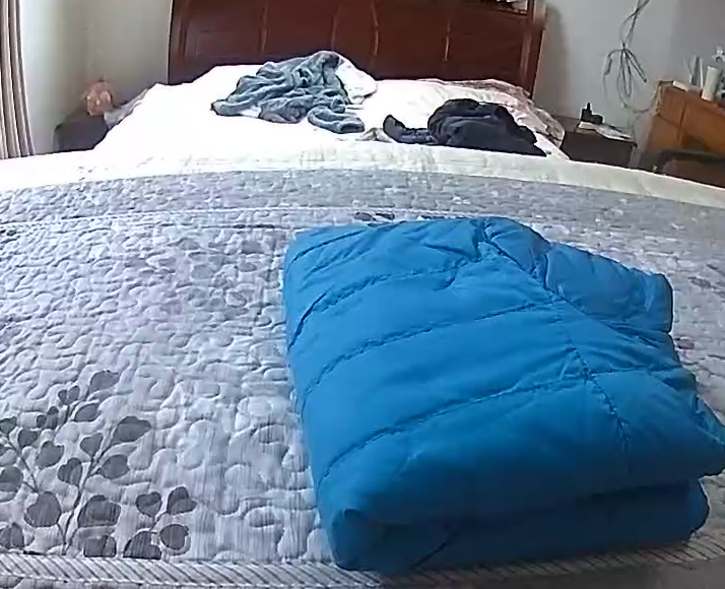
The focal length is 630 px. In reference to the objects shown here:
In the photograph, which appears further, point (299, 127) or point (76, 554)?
point (299, 127)

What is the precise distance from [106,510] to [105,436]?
7.2 centimetres

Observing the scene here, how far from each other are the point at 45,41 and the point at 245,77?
100.8 centimetres

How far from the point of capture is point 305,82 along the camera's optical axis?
251.0 cm

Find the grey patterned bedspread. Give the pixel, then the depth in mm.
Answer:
(17, 371), 482 mm

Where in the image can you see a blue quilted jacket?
(490, 391)

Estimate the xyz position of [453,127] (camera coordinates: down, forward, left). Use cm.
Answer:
(-32.2, 115.2, -16.1)

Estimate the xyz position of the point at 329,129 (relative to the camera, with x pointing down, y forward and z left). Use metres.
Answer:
(-0.590, 2.172, 0.130)

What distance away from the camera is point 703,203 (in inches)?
36.13

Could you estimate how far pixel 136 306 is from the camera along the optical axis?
0.564 meters

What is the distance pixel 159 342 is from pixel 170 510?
0.187 meters

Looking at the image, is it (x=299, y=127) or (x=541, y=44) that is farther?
(x=541, y=44)

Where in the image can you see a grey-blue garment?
(297,88)

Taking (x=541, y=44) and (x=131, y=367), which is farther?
(x=541, y=44)

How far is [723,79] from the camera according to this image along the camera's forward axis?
2.863m

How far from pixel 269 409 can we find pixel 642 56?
10.884 feet

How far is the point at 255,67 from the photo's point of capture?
107.74 inches

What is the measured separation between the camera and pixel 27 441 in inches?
16.17

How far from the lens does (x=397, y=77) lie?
300.9 centimetres

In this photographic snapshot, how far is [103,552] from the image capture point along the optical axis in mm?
329

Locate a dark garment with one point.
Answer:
[480, 129]
